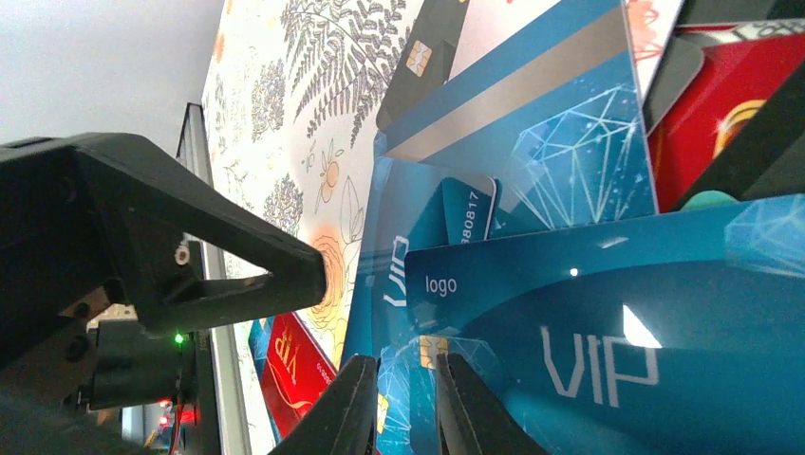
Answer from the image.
Should I advise someone starting from the blue VIP card @ (532, 122) to search to the left in the image for the red VIP card @ (747, 68)?
(A) no (B) yes
A
Stretching a string straight from the camera to each, which of the red VIP card @ (747, 68) or the blue VIP card @ (532, 122) needs less string?
(A) the red VIP card (B) the blue VIP card
A
In the camera image, which way should you move to go from the red VIP card @ (747, 68) toward the blue VIP card @ (532, 122), left or right?
(A) left (B) right
A
A time-of-flight sensor at the camera times light round trips. Which gives the longer round trip: the red VIP card @ (747, 68) or the blue VIP card @ (532, 122)?
(A) the blue VIP card (B) the red VIP card
A
